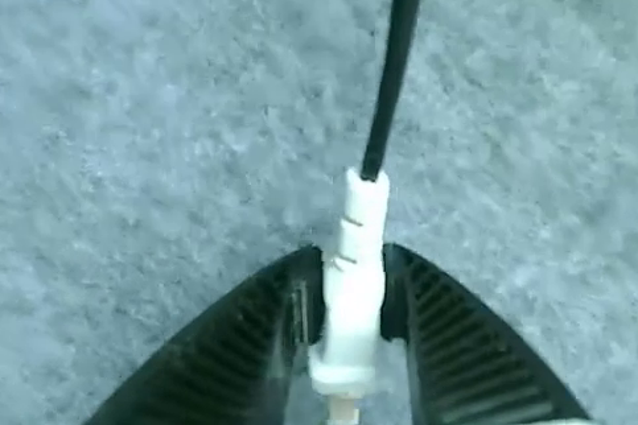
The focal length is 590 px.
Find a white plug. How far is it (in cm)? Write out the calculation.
Location: (344, 359)
Edge pixels: (323, 295), (382, 302)
Size in pixels = sqrt((382 - 323)**2 + (302 - 295)**2) = 59 px
True size ~ 1.2 cm
Distance from the camera = focal length * true size / size in pixels = 590 * 1.2 / 59 = 12.0 cm
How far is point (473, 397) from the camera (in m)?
0.09
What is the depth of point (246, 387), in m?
0.09
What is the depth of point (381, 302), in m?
0.12
